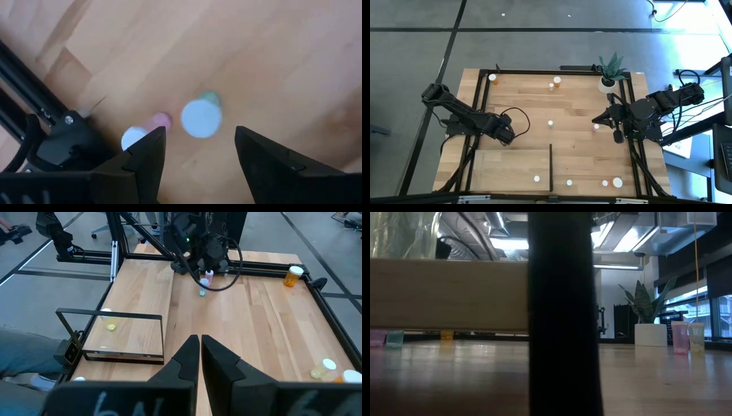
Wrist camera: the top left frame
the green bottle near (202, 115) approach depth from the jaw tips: 0.7 inches
